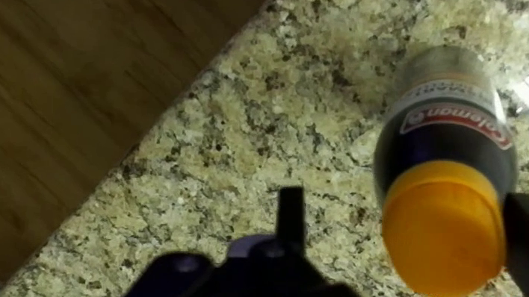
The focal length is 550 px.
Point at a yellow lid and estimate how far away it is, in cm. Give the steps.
Location: (444, 236)
Endpoints: (383, 239), (501, 221)
Apparent size = sqrt((501 - 383)**2 + (239 - 221)**2) = 119 px
Real size ~ 3.2 cm
Depth = focal length * real size / apparent size = 550 * 3.2 / 119 = 14.8 cm
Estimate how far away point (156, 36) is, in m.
1.260
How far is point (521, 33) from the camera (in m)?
0.308
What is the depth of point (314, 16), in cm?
32.7
